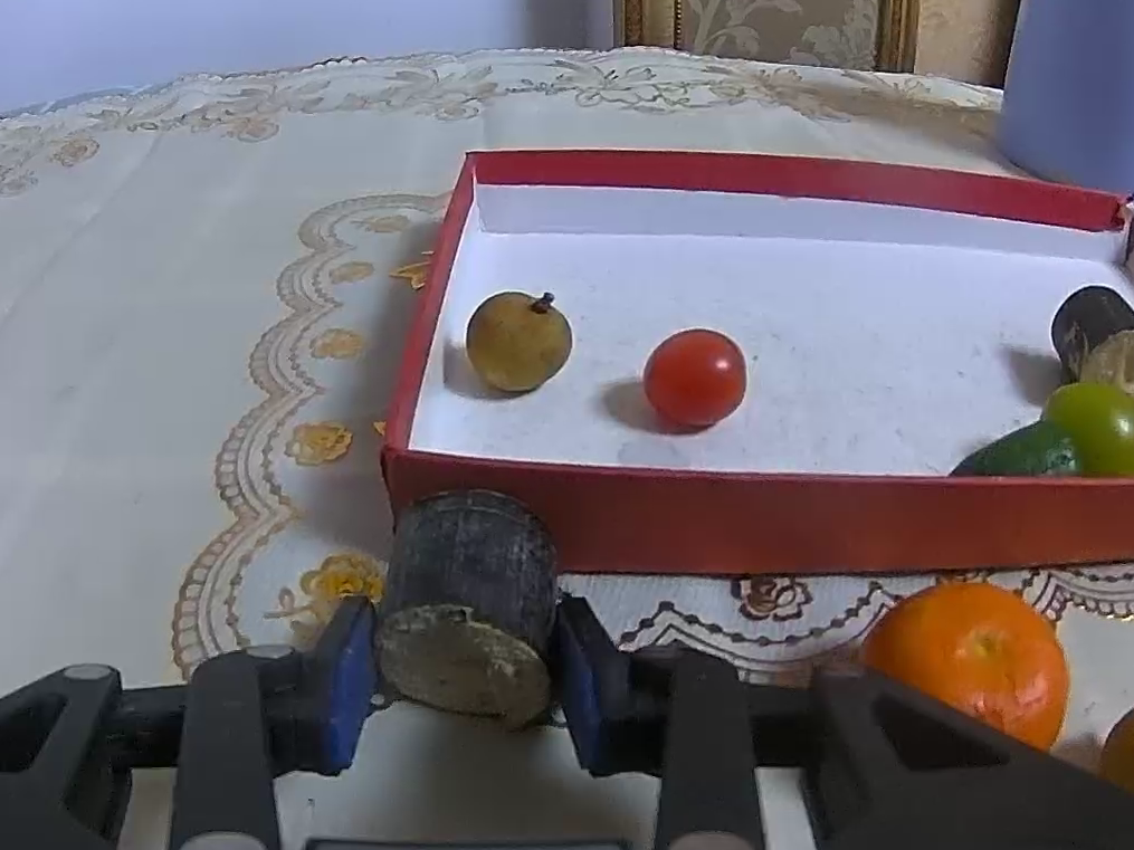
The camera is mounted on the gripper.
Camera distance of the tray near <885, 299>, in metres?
Roughly 0.269 m.
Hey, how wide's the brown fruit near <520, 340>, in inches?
My estimate is 1.1 in.
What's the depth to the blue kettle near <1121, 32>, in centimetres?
Somewhere near 32.0 cm.
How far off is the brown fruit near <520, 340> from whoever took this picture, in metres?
Close to 0.223 m.
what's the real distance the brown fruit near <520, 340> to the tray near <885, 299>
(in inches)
That's roughly 5.6 in.
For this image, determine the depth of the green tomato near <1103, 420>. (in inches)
The camera is 6.6 in from the green tomato near <1103, 420>.
